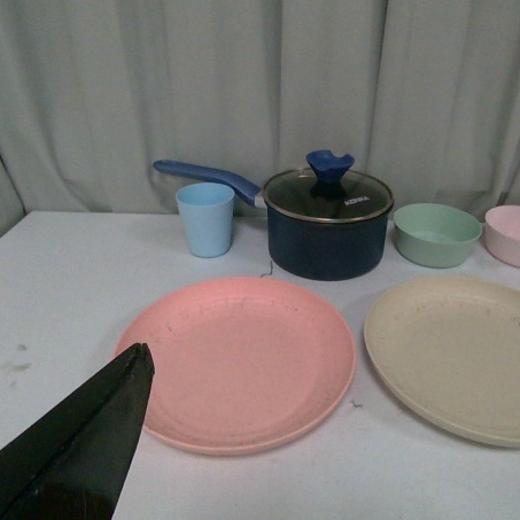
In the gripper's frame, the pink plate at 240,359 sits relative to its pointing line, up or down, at 0.248m down.
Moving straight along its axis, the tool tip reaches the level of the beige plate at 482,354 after 0.271m.
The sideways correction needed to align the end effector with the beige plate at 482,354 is 0.189m to the right.
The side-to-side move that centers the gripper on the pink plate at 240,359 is 0.055m to the left.
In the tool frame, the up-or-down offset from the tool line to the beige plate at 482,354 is 0.253m down.
